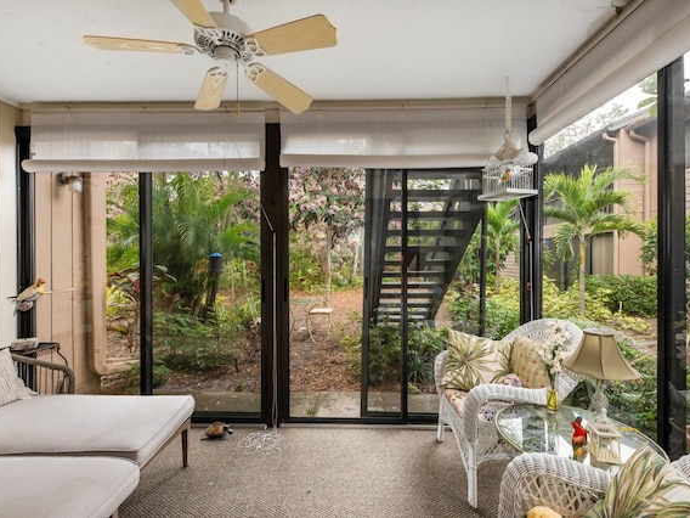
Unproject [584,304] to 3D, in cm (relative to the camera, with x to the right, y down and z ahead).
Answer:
(151, 29, 241)

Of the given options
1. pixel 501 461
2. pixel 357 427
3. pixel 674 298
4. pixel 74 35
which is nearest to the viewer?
pixel 674 298

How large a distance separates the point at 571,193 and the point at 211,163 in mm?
2501

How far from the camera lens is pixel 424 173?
3041mm

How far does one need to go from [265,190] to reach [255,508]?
2.14m

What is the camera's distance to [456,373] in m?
2.55

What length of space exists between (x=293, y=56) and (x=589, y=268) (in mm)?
2194

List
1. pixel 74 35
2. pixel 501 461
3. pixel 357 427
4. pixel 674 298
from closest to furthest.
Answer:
pixel 674 298 < pixel 74 35 < pixel 501 461 < pixel 357 427

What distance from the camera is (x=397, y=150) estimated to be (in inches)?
115

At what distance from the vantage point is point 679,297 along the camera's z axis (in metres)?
1.72

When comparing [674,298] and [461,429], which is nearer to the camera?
[674,298]

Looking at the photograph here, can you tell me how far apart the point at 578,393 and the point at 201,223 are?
3.06m

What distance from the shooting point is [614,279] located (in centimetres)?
214

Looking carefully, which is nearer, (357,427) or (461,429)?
(461,429)

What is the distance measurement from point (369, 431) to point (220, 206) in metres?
2.15

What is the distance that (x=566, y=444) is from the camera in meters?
1.69

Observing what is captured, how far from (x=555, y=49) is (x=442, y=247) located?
1470 mm

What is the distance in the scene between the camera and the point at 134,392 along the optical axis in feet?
10.5

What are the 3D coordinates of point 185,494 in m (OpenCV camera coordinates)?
(-0.90, 1.32, 2.14)

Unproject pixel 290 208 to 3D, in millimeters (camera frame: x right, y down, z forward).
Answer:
(-443, -413, 3123)

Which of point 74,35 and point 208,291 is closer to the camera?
point 74,35

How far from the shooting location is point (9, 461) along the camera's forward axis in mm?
1633

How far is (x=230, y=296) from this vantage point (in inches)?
124
